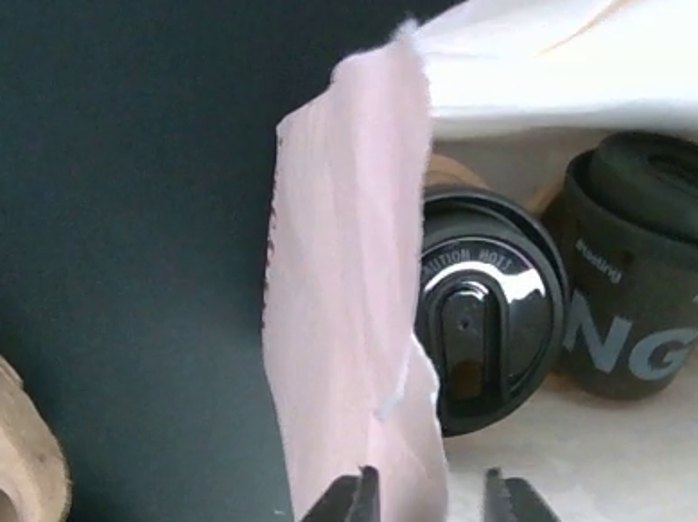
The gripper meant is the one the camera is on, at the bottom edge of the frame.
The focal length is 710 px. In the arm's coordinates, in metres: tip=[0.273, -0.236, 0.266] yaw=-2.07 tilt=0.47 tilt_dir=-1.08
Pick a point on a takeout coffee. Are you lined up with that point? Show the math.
Takeout coffee: at (479, 307)
Spot straight below the gripper: (295, 308)
Error right in the image ≈ 0.051 m
Error up in the image ≈ 0.013 m
Image right, in the arm's axes = (cos(yaw), sin(yaw)) = (cos(-2.07), sin(-2.07)) = (-0.479, -0.878)
Image up, in the arm's axes = (-sin(yaw), cos(yaw)) = (0.878, -0.479)
Move = error right · image right + error up · image up = 0.051 · (-0.479, -0.878) + 0.013 · (0.878, -0.479) = (-0.013, -0.051) m
Target = tip + move = (0.273, -0.236) + (-0.013, -0.051) = (0.260, -0.287) m
Distance to move = √((-0.013)² + (-0.051)²) = 0.053 m
Lined up (within 0.02 m)? 0.053 ≥ 0.02, so no
